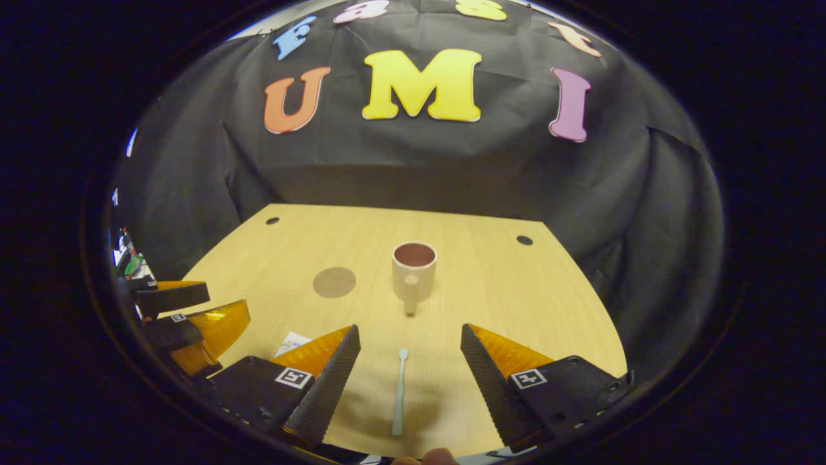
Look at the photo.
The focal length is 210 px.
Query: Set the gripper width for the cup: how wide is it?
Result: The real width of the cup is roughly 2.7 in.
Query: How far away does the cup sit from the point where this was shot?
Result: The camera sees the cup at a depth of 15.7 in.
